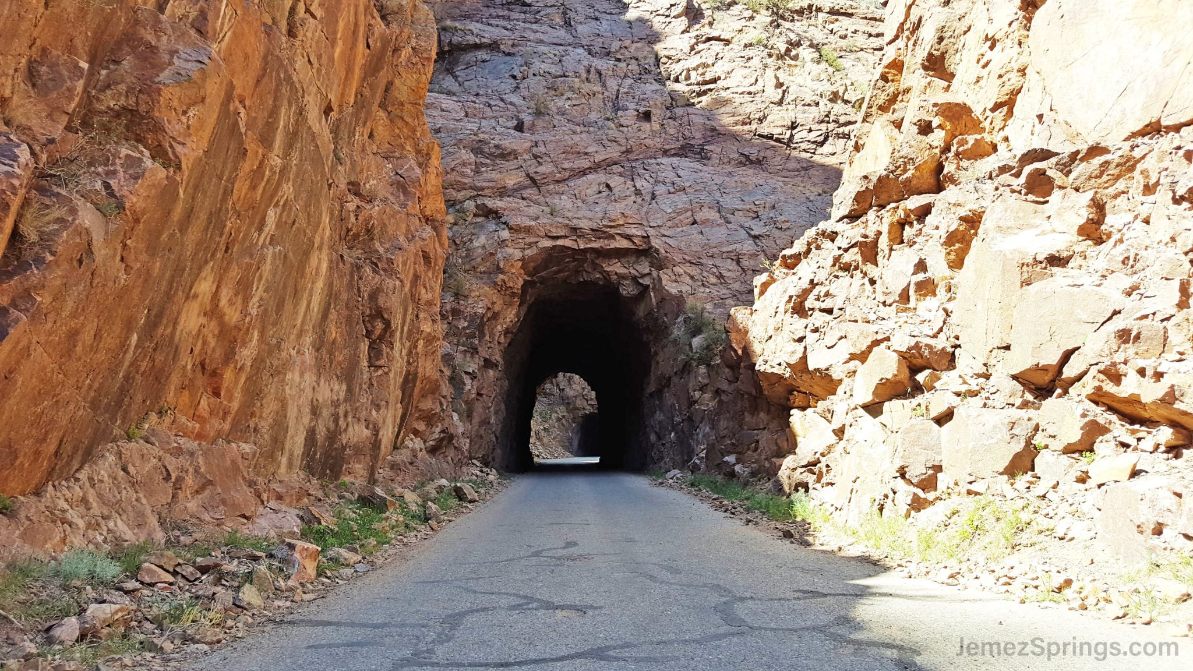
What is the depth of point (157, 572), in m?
6.090
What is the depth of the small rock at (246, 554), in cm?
750.4
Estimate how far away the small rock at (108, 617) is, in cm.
500.8
